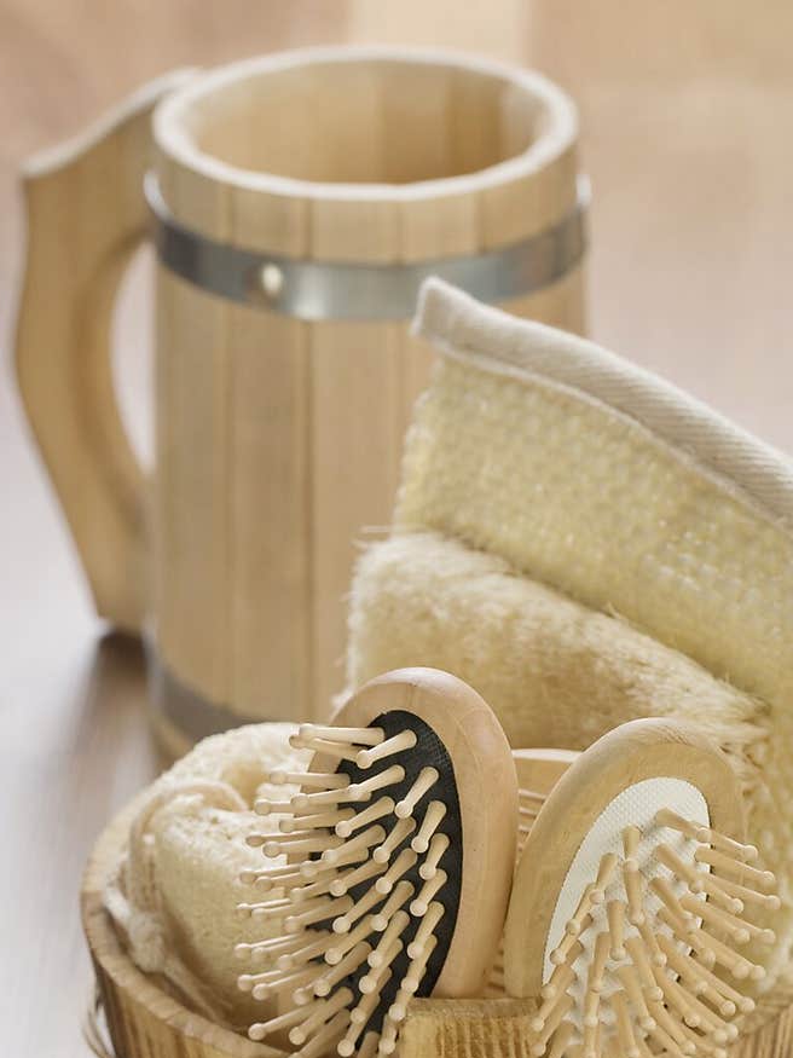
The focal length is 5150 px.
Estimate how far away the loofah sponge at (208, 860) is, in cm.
116.8
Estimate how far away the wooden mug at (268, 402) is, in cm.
135.5
